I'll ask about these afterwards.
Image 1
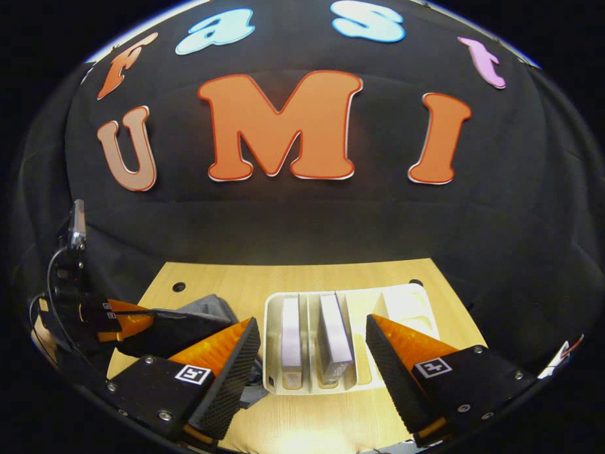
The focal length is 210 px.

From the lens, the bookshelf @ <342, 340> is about 27.6 cm away.
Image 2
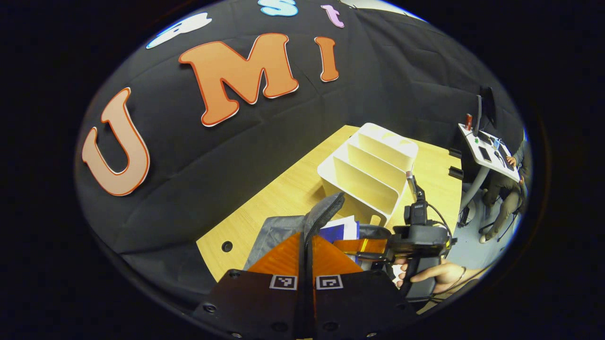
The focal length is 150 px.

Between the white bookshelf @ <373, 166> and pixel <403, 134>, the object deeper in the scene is pixel <403, 134>.
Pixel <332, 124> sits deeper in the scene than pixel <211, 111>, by 48.2 cm.
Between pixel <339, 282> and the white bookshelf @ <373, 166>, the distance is 46.9 cm.
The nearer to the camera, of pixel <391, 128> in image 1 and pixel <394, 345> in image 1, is pixel <394, 345> in image 1.
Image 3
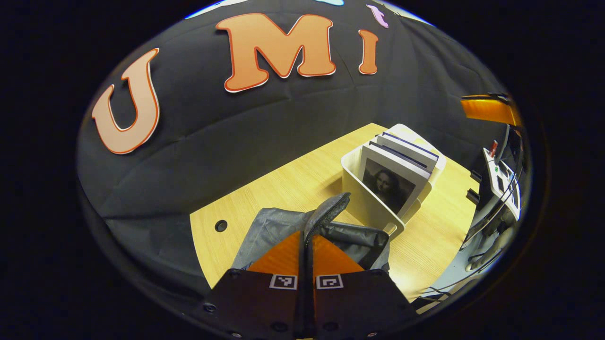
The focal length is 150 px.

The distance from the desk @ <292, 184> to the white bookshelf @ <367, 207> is 30.3 cm.
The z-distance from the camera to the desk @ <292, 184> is 57.5 cm.
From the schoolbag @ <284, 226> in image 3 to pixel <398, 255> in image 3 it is 35.8 cm.
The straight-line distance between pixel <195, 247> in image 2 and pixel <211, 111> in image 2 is 65.3 cm.
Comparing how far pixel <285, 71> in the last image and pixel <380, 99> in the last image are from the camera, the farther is pixel <380, 99> in the last image.
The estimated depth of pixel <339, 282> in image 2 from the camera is 5.8 cm.
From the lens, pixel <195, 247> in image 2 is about 49.3 cm away.
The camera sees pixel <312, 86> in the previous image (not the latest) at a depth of 56.3 cm.
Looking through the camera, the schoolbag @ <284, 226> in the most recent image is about 40.7 cm away.
